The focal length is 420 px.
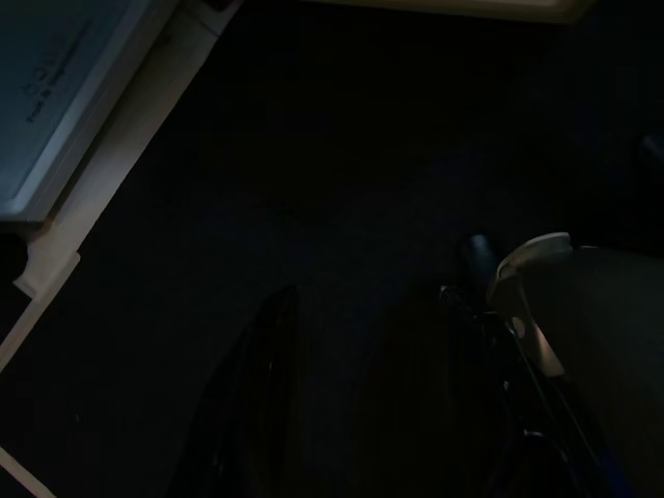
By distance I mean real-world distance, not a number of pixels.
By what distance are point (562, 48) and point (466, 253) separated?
12.32 inches

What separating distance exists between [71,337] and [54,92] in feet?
1.26

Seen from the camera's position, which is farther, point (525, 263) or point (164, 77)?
point (164, 77)

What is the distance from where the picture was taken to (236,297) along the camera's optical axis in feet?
2.15

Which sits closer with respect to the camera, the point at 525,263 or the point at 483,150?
the point at 525,263

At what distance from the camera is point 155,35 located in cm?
61.4

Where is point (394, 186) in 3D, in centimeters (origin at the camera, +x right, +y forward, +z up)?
(8.7, 61.6, 8.9)

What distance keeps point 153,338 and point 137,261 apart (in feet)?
0.41

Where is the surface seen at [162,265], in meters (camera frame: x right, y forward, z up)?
(-0.276, 0.667, -0.029)

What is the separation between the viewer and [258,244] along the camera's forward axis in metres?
0.65

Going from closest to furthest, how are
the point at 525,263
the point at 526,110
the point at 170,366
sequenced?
the point at 525,263 → the point at 526,110 → the point at 170,366

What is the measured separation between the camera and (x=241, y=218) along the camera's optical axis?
64.9 cm

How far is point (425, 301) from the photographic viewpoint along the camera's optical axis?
618 mm

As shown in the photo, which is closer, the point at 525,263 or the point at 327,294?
the point at 525,263

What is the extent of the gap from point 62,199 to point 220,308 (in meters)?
0.31

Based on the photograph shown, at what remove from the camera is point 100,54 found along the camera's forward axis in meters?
0.57

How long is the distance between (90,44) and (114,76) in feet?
0.17

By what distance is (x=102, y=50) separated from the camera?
571 millimetres

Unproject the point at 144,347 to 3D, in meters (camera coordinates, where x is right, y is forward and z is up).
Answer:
(-0.307, 0.673, -0.162)

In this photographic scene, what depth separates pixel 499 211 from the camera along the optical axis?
1.968 feet

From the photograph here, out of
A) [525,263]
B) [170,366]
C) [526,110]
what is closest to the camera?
[525,263]

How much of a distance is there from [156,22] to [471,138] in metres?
0.48

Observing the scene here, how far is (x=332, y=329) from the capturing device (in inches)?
25.06
